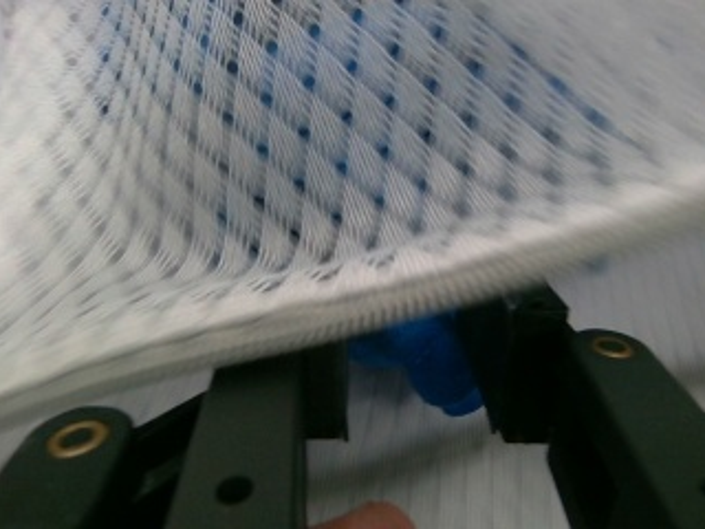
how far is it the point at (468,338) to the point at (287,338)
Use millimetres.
37 millimeters
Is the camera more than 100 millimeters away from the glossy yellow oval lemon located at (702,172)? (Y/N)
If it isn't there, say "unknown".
unknown
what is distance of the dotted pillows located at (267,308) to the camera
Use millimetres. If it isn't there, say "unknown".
unknown
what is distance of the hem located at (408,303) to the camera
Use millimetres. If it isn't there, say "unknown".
75 millimeters
